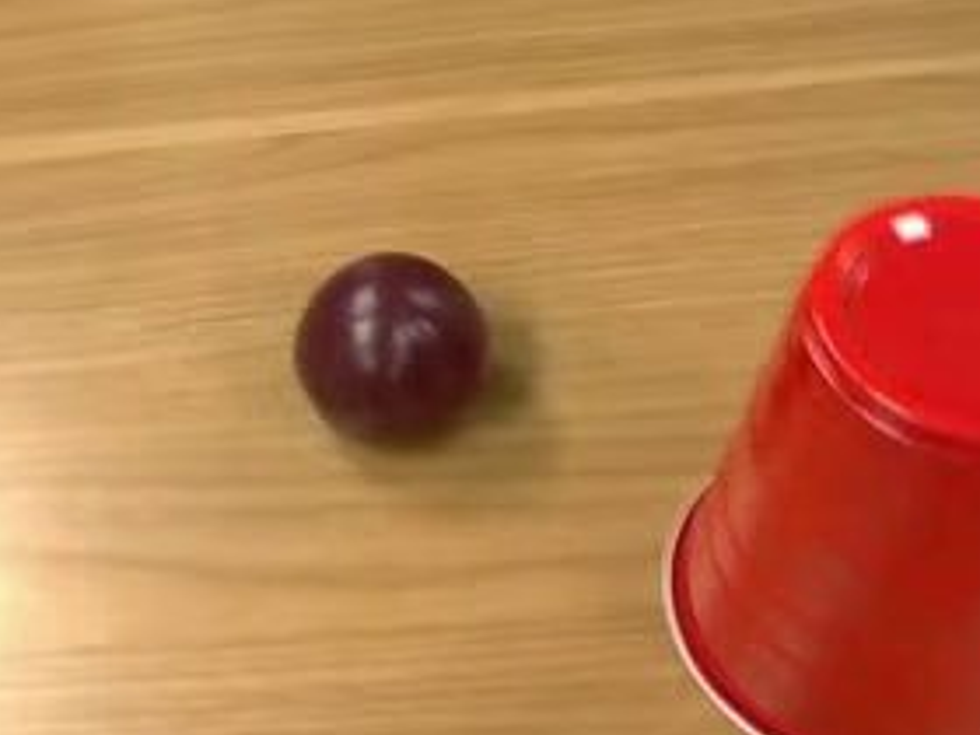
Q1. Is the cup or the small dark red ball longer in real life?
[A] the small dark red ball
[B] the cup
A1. B

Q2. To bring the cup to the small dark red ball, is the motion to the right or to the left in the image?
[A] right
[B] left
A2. B

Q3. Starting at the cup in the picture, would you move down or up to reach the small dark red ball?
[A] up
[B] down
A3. A

